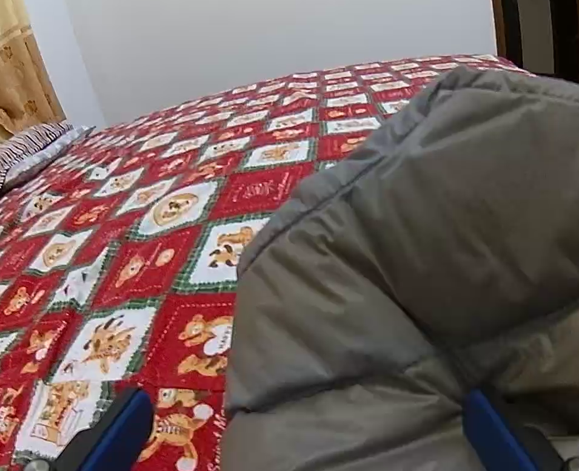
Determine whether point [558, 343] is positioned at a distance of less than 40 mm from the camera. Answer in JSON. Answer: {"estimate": false}
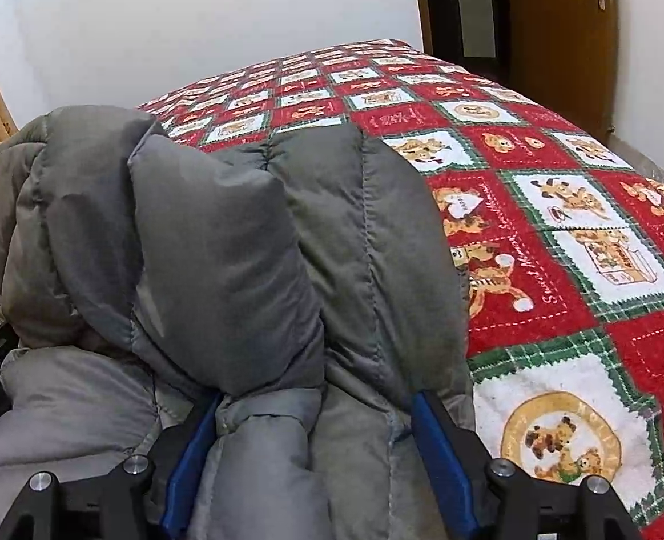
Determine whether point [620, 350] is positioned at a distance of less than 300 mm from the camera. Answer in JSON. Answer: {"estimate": true}
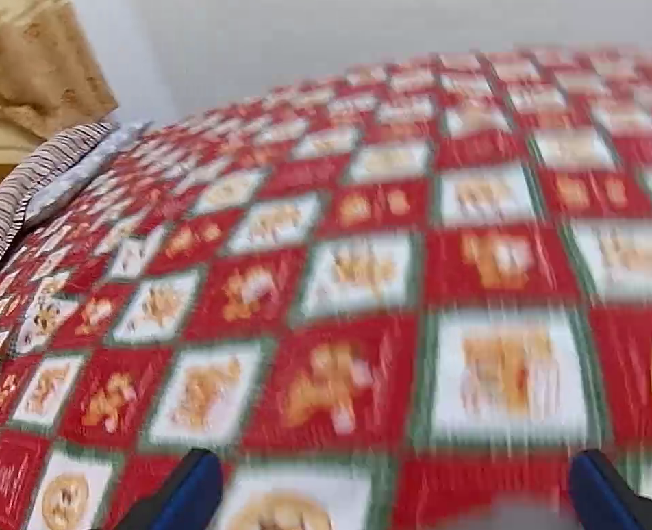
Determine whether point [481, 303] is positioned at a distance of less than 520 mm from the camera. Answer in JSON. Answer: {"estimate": true}
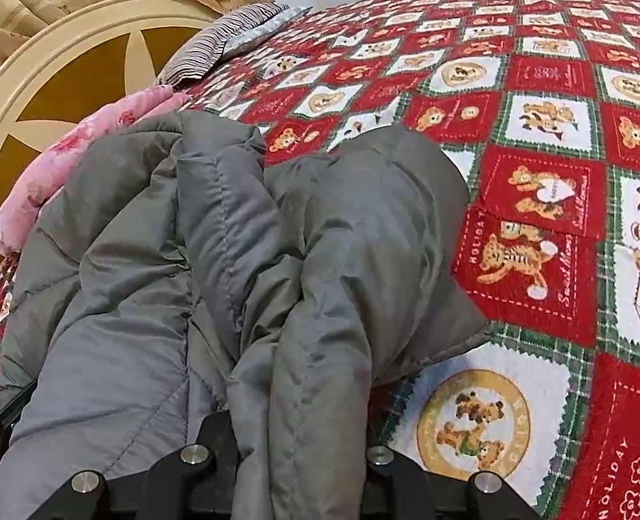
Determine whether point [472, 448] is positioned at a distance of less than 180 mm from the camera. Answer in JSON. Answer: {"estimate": true}
